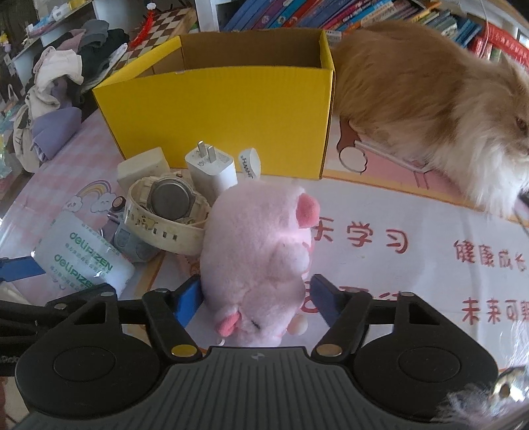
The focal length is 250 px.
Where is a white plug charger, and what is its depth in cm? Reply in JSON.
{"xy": [212, 167], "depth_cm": 19.9}
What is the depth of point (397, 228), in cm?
20.6
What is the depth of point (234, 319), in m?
0.127
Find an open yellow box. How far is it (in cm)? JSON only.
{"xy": [224, 108], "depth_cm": 19.8}
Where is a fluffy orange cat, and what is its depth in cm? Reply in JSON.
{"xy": [429, 96], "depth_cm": 21.8}
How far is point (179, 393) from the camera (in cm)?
4.1
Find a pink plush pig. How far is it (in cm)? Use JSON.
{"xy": [260, 257], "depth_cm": 13.1}
